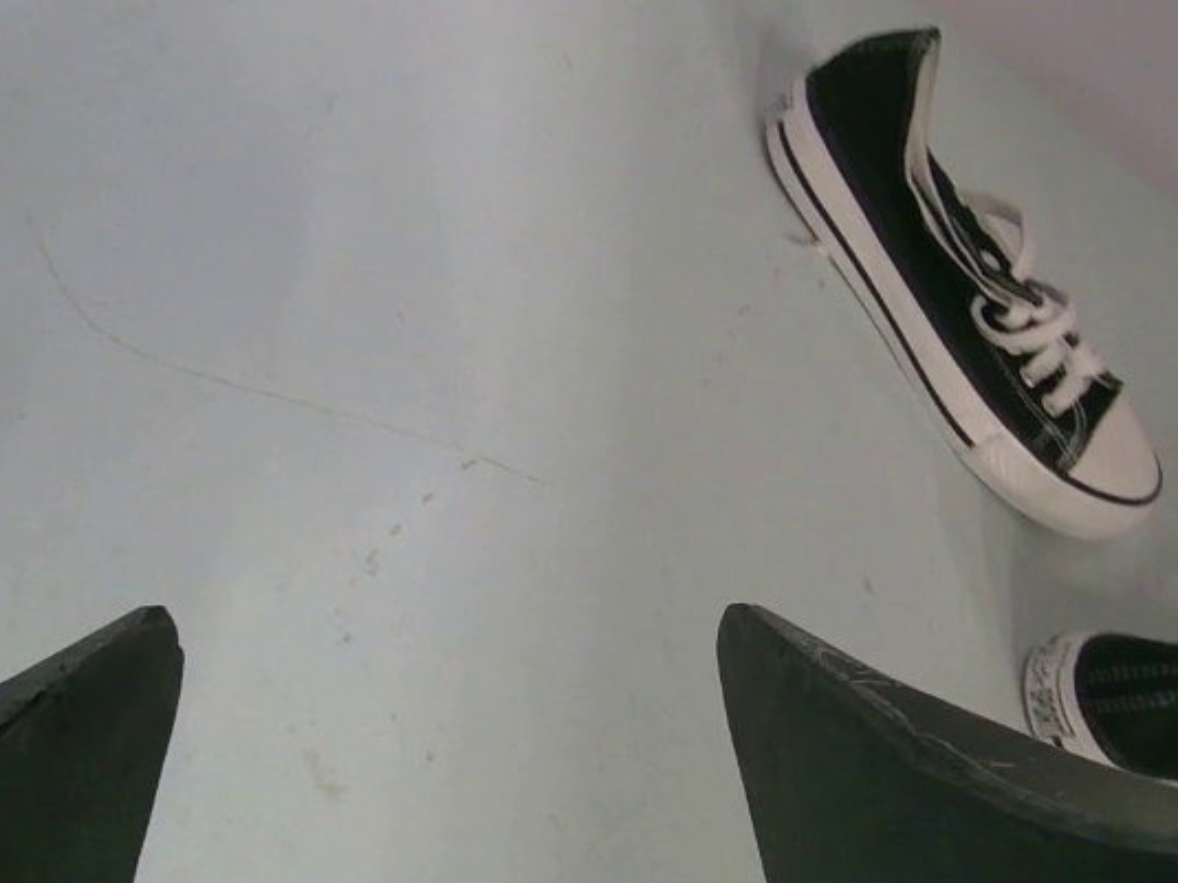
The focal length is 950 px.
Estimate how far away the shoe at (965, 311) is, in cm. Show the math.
Physical size ~ 23.7 cm
Endpoints: (833, 59), (1082, 535)
Size in pixels = sqrt((1082 - 833)**2 + (535 - 59)**2) = 537 px
Depth = focal length * physical size / size in pixels = 950 * 23.7 / 537 = 41.9 cm
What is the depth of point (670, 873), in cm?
28.3
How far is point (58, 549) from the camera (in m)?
0.224
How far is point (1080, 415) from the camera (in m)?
0.413
